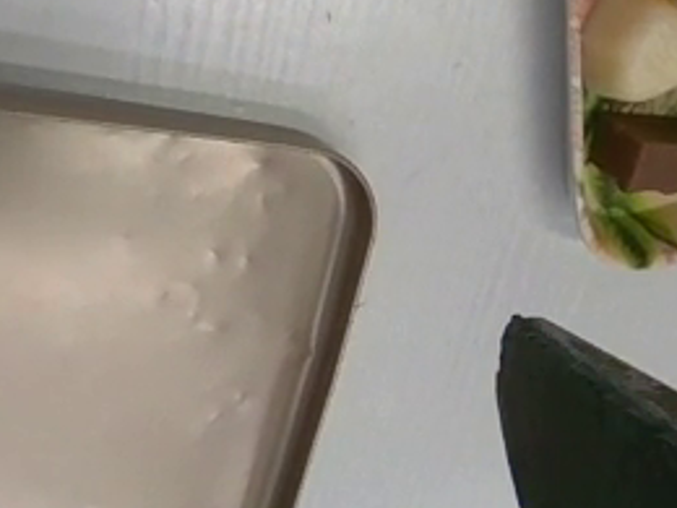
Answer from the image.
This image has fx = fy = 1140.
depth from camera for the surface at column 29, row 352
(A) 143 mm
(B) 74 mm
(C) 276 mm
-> (C)
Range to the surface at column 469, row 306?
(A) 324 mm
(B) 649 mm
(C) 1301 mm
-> (A)
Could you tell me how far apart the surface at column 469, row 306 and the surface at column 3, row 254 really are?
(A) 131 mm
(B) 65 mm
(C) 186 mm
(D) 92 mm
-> (A)
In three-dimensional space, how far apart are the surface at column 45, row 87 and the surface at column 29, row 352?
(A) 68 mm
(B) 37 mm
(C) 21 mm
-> (A)
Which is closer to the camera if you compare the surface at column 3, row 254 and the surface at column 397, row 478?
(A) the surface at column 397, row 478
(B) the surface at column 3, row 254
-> (B)
